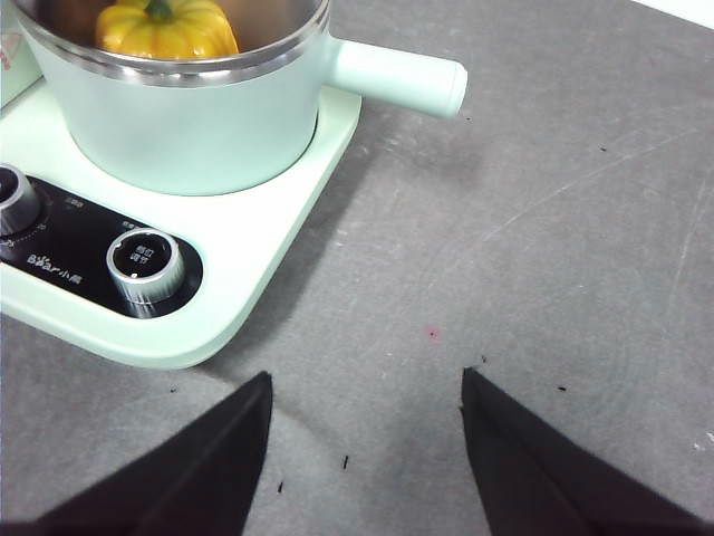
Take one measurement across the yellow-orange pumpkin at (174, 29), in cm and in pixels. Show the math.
Actual size ≈ 7.6 cm
Edge pixels: (95, 29), (231, 29)
Apparent size = 231 - 95 = 136 px
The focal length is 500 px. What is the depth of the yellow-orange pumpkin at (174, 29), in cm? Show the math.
Distance = focal length · actual size / apparent size = 500 · 7.6 / 136 = 27.9 cm
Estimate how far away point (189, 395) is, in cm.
28.8
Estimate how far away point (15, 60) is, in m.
0.29
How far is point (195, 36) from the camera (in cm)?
29.0
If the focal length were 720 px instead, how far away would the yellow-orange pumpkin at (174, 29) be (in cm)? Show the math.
Distance = focal length · actual size / apparent size = 720 · 7.6 / 136 = 40.2 cm
